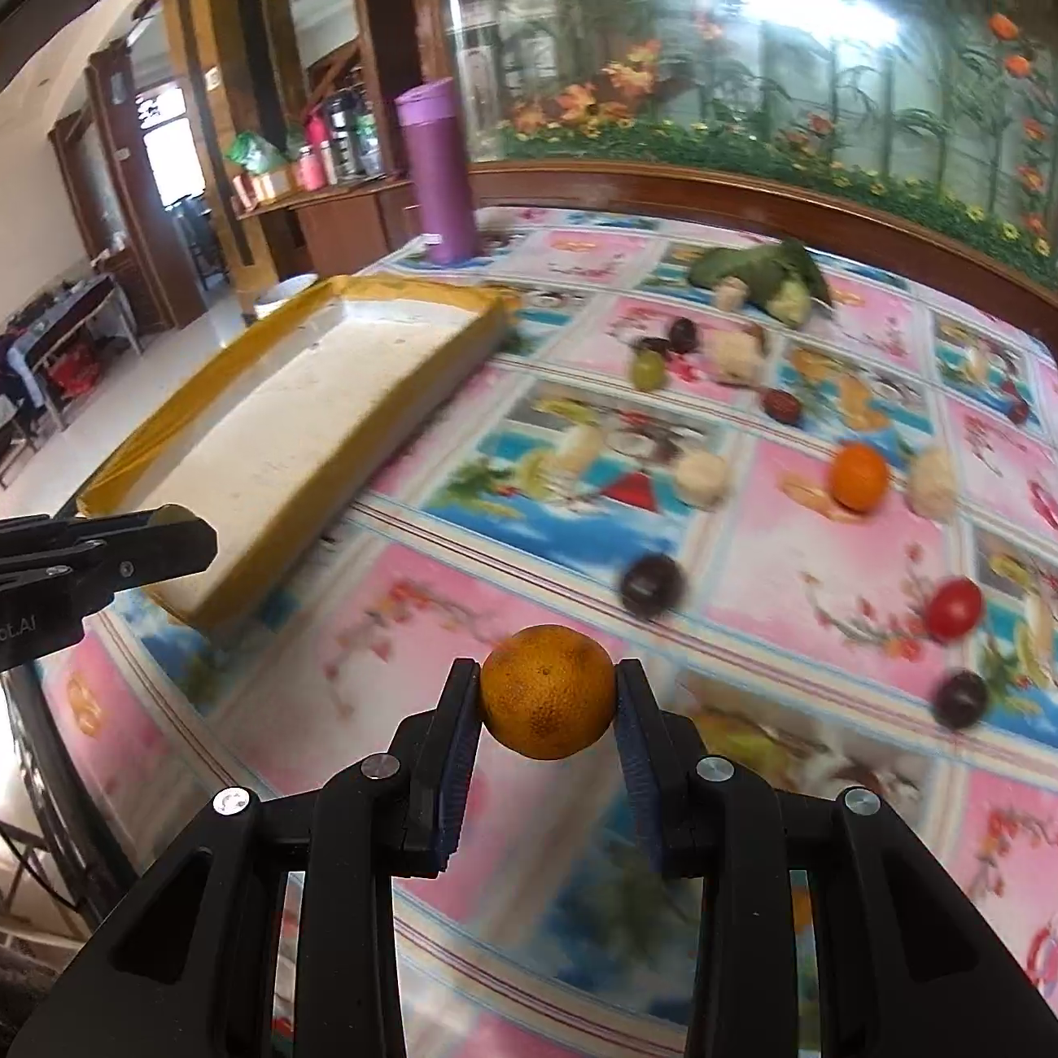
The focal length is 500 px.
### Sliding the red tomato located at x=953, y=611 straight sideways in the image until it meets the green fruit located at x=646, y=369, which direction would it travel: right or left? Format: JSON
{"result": "left"}

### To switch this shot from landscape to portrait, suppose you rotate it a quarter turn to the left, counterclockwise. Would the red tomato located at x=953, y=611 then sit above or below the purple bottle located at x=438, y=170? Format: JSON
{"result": "above"}

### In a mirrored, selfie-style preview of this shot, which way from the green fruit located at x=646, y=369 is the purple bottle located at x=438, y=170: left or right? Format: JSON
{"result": "right"}

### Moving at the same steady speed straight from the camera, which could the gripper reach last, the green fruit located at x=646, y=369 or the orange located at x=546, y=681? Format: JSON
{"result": "the green fruit"}

